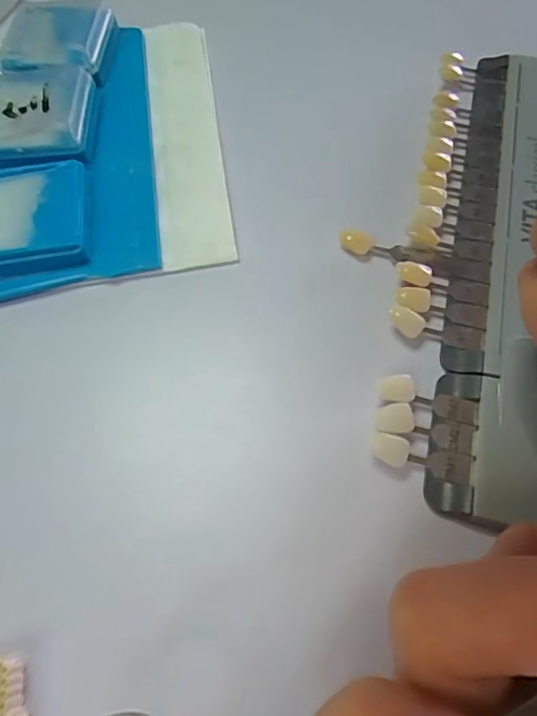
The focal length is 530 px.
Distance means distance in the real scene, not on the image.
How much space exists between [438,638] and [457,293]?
109 mm

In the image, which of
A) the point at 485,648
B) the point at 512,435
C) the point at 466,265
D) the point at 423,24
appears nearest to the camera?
the point at 485,648

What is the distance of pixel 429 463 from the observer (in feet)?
0.486

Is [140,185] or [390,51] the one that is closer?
[140,185]

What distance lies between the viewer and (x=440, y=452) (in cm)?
15.0

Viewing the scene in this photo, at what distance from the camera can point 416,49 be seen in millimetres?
734

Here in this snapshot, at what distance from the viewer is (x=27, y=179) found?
0.183 meters

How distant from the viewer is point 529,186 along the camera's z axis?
0.183 metres

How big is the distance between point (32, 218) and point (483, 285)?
0.152m

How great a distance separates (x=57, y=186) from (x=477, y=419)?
0.157 m

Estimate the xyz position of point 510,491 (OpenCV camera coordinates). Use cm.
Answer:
(6.2, 3.2, 14.2)

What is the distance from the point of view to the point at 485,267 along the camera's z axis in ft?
0.571

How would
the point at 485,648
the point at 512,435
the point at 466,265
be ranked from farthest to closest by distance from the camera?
the point at 466,265
the point at 512,435
the point at 485,648

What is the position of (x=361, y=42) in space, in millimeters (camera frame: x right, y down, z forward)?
(132, -453, 704)

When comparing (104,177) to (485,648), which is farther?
(104,177)

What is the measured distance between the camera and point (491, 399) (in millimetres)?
152

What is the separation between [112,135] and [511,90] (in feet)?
0.531

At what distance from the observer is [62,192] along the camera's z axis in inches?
7.19

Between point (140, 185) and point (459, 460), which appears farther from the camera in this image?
point (140, 185)

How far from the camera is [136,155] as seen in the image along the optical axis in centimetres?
19.8

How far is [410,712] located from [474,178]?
6.56 inches

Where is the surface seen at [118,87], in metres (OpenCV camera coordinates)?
(-0.063, -0.117, 0.213)

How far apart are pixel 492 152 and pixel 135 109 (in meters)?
0.142
